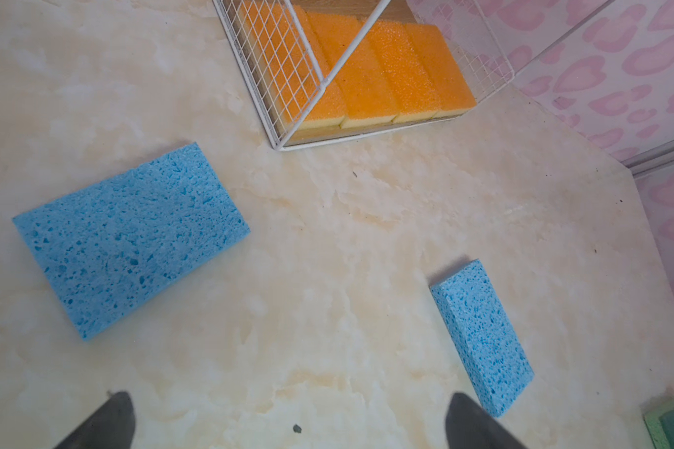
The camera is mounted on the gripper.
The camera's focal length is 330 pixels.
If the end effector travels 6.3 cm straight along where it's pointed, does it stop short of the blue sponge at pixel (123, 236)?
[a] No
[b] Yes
b
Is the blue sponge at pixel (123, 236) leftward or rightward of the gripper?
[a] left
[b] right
a
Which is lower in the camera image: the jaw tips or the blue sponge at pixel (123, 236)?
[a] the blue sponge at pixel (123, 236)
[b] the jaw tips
b
